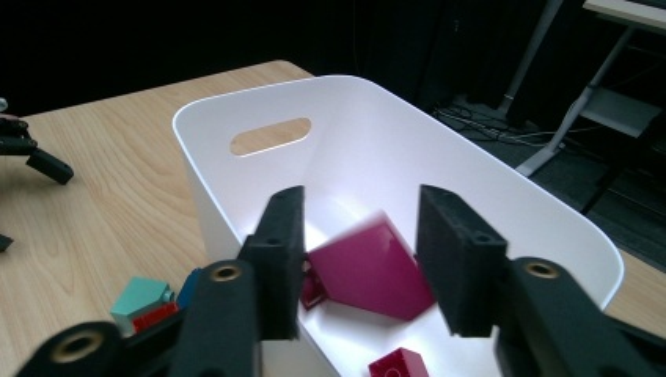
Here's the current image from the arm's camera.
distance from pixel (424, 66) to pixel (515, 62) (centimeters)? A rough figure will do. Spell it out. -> Eighty-one centimetres.
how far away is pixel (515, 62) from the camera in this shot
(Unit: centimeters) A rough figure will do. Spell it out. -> Two hundred five centimetres.
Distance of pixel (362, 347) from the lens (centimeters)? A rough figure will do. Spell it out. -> Twenty-eight centimetres.
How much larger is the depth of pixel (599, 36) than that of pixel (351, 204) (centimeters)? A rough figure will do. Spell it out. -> One hundred thirty-one centimetres.
